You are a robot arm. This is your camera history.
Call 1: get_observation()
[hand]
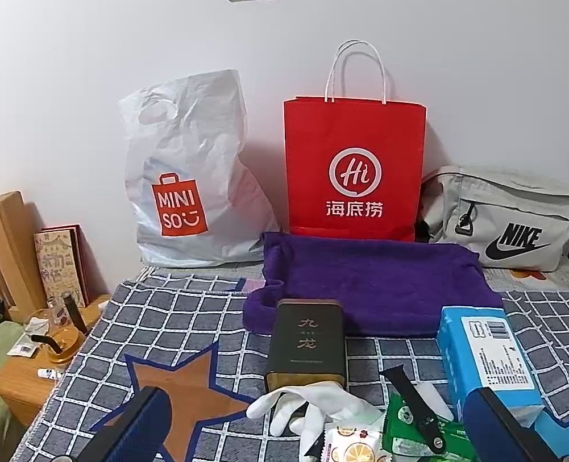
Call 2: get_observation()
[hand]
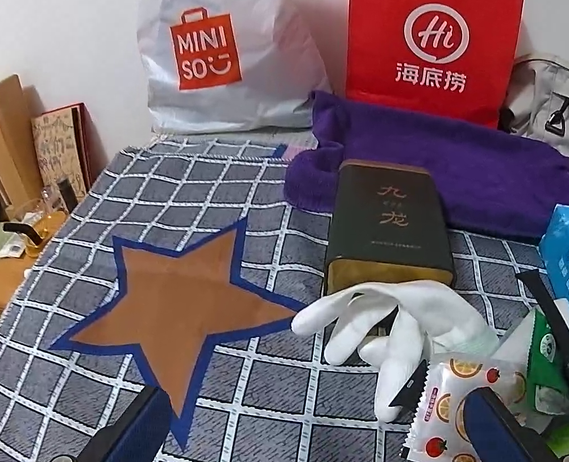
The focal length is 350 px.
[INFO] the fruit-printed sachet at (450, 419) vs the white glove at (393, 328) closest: The fruit-printed sachet.
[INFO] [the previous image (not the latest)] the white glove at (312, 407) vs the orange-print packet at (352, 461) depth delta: 51 mm.
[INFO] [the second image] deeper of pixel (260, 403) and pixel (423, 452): Pixel (260, 403).
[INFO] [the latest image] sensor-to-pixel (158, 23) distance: 368 mm.
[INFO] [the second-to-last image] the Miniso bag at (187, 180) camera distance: 506 mm.
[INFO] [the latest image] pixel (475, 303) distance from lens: 236 mm.
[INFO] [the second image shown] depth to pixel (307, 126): 463 mm.
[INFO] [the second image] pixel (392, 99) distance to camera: 451 mm.
